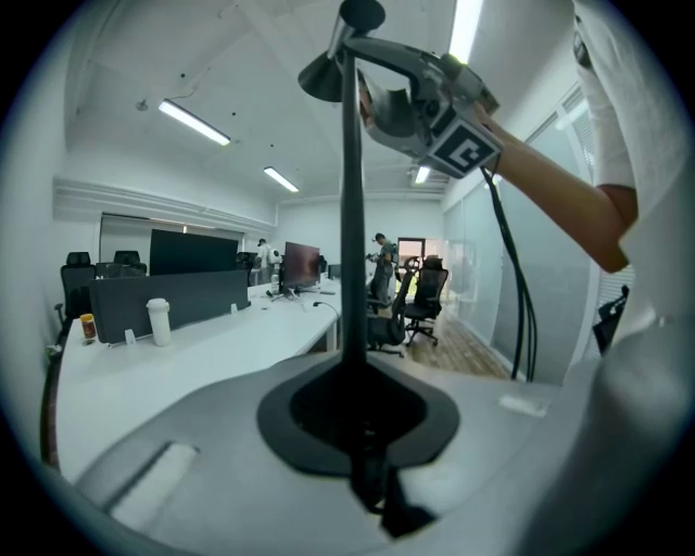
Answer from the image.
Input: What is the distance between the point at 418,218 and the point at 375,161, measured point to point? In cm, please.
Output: roughly 202 centimeters
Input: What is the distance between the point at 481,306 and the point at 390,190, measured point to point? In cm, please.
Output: roughly 372 centimeters
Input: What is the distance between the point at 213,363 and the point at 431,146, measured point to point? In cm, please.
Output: roughly 73 centimeters
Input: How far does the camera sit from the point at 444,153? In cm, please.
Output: About 13 centimeters from the camera.
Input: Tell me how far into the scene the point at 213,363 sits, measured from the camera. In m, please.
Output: The camera is 0.41 meters from the point at 213,363.
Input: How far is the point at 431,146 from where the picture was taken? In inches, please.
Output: Close to 5 inches.
